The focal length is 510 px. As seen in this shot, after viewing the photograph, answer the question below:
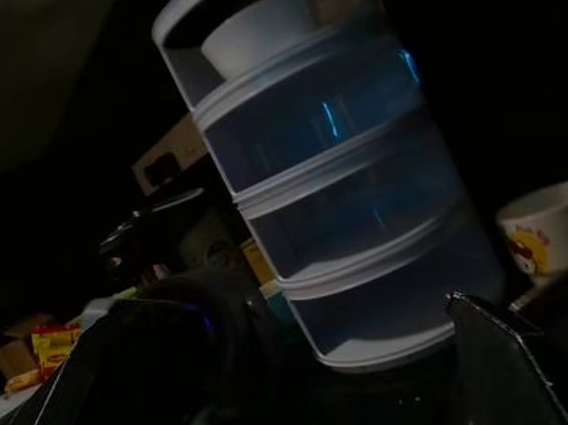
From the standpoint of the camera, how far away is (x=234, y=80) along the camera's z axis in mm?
487

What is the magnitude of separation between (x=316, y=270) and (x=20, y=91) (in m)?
0.754

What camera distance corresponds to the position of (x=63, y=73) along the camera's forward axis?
100.7 cm

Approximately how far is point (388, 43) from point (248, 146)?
179 mm

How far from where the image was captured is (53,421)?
0.067 meters

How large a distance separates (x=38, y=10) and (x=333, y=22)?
1.652 ft

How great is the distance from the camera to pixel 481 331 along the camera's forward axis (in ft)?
0.314

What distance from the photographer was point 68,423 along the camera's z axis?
0.219 ft

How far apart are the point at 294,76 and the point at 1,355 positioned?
1.161m

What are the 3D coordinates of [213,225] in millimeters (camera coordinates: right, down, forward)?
(-107, 19, 769)

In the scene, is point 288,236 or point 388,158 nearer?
point 388,158

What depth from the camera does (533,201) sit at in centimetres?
52.0

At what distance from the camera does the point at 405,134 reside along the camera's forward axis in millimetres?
489

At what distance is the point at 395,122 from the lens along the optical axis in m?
0.483

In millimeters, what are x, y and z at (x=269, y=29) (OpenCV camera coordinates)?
(-14, -174, 492)

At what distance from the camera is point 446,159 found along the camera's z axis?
0.548 m

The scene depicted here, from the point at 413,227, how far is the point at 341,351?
0.521ft

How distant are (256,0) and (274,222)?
0.730 feet

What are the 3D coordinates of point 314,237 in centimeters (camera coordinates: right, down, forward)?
(3.5, 2.9, 59.2)

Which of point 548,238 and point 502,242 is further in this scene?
point 502,242
